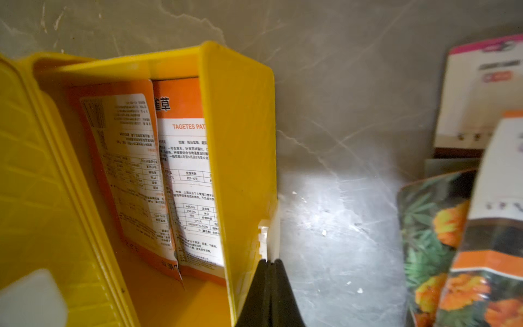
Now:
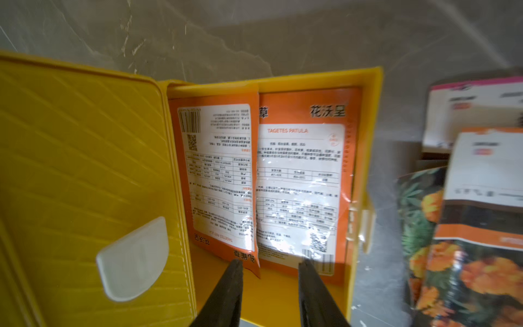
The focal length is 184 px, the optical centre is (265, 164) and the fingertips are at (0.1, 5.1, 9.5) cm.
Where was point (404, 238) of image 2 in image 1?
[408, 266]
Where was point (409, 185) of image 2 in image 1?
[417, 197]
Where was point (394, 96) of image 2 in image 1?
[392, 68]
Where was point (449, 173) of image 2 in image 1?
[479, 180]
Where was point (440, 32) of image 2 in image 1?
out of view
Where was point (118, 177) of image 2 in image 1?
out of view
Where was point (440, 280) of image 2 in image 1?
[457, 320]
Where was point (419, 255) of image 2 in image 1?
[428, 286]
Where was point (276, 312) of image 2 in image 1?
out of view
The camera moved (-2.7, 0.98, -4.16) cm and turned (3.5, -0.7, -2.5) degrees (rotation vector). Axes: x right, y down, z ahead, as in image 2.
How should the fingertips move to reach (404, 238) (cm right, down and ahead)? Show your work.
Same point in image 1: (408, 266)
Lens distortion: small
Corrected for the turn = (408, 266) rotated by (-3.5, 0.7, 2.5) degrees = (412, 289)
Parallax in y = 289 - 238 = 51 px
Pixels from centre = 289 - 164 = 125 px
Depth = (focal length · move down - pixels from centre · move ahead) / parallax = (184 · 0.98 - 125 · (-4.16)) / 51 = (180.32 - (-520)) / 51 = 700.32 / 51 = 13.7 cm
Right of the camera ≈ 10.4 cm
Down from the camera ≈ 5.2 cm
From the fingertips = (right, down, depth) - fingertips = (10.4, 5.2, 13.7) - (0.1, 5.1, 9.5) = (10.3, 0.1, 4.2) cm
Would closing now pinch that exact spot? no
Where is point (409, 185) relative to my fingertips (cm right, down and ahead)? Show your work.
Same point in image 1: (417, 197)
Lens distortion: small
Corrected for the turn = (417, 197) rotated by (-3.5, 0.7, 2.5) degrees = (421, 216)
Parallax in y = 216 - 185 = 31 px
Pixels from centre = 216 - 164 = 52 px
Depth = (focal length · move down - pixels from centre · move ahead) / parallax = (184 · 0.98 - 52 · (-4.16)) / 31 = (180.32 - (-216.32)) / 31 = 396.64 / 31 = 12.8 cm
Right of the camera = (x - centre x) · depth / focal length = (409 - 265) · 12.8 / 184 = 10.0 cm
Down from the camera = (y - centre y) · depth / focal length = (185 - 164) · 12.8 / 184 = 1.5 cm
From the fingertips = (right, down, depth) - fingertips = (10.0, 1.5, 12.8) - (0.1, 5.1, 9.5) = (9.9, -3.6, 3.3) cm
Would closing now pinch that exact spot? no
